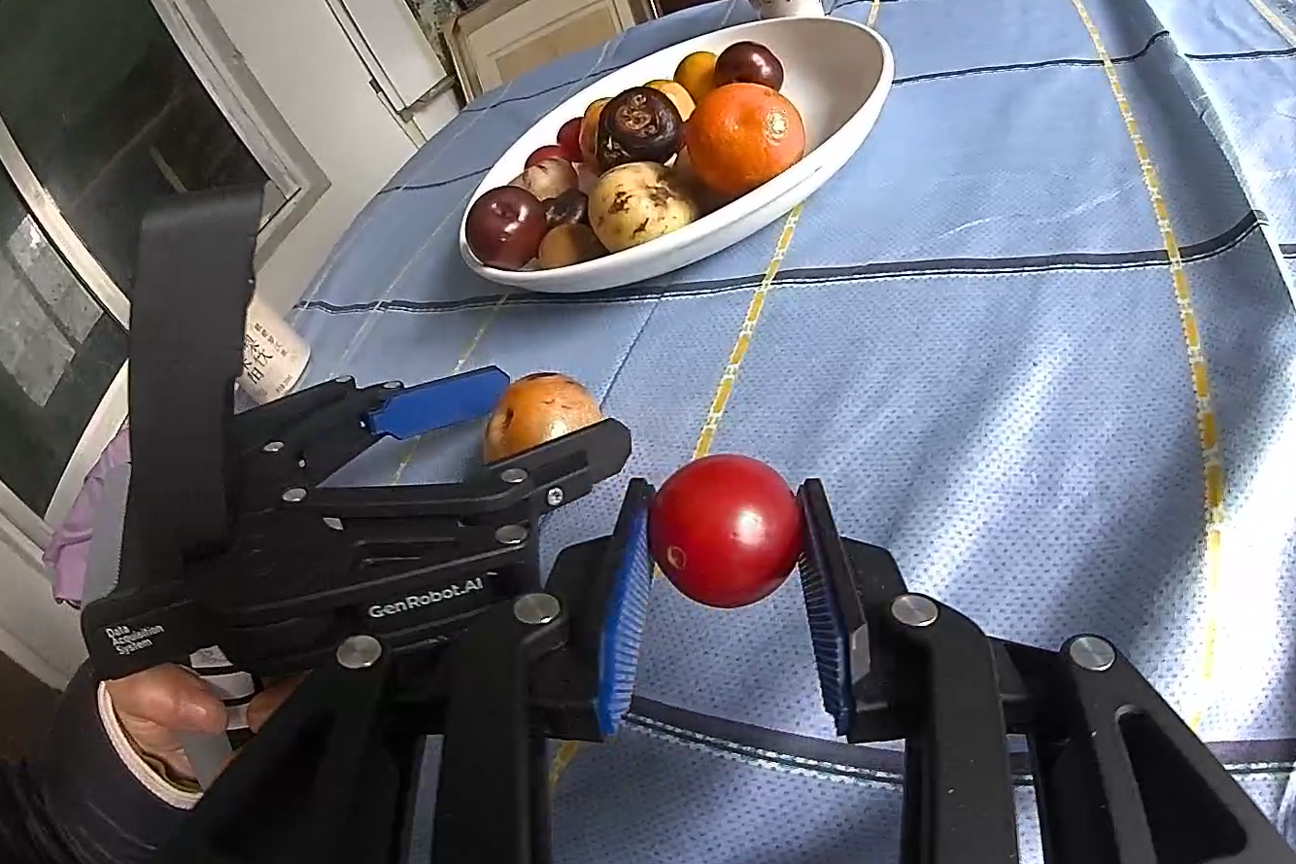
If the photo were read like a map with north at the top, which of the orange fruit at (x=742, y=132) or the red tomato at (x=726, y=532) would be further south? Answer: the red tomato
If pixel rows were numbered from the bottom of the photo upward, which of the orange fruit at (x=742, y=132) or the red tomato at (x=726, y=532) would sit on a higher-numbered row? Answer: the orange fruit
